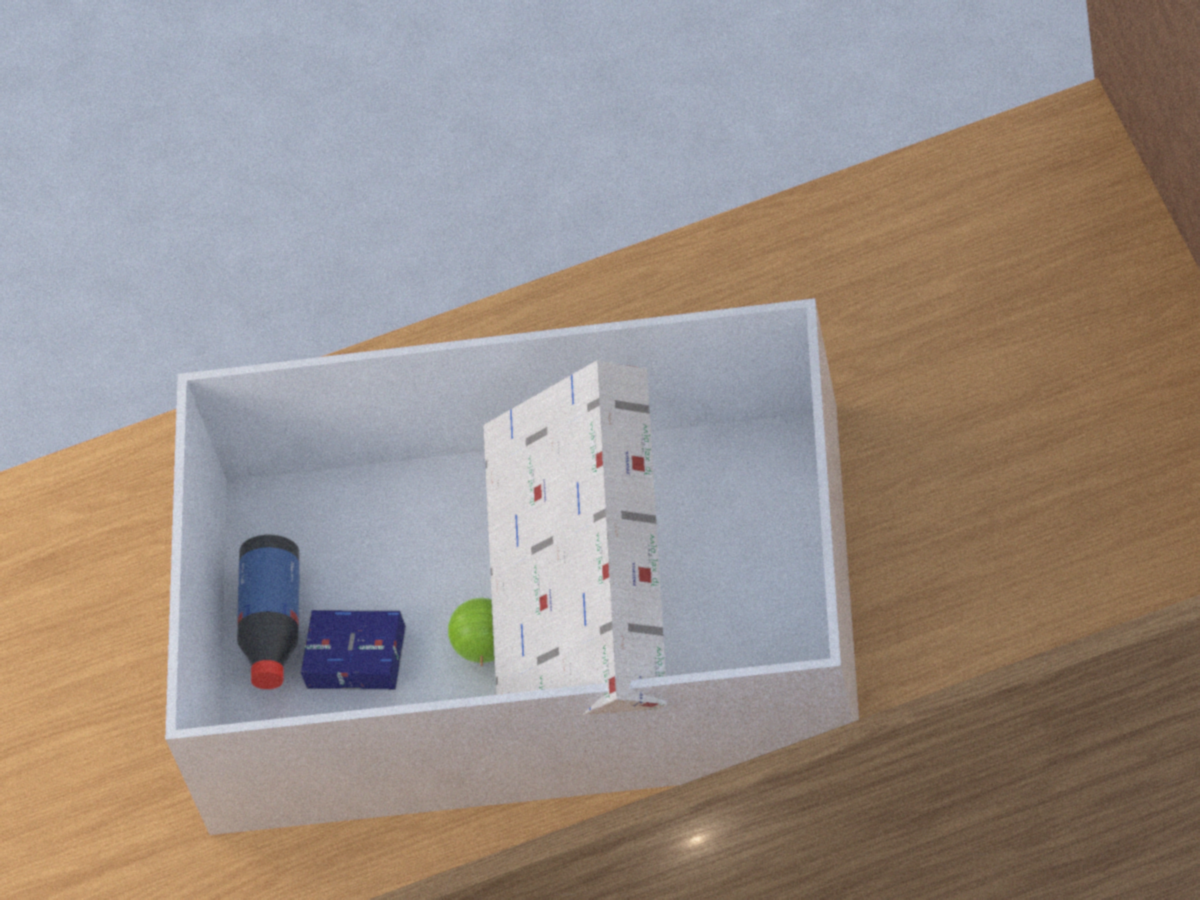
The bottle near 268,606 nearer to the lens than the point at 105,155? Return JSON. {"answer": true}
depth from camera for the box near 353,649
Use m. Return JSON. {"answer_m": 4.11}
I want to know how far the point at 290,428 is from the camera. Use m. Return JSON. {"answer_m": 4.21}
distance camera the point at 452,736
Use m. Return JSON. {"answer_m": 3.93}
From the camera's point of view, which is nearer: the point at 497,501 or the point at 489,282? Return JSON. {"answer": "point at 497,501"}
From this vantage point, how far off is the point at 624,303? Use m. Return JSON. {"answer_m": 4.33}
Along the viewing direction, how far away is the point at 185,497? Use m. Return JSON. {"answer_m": 4.08}
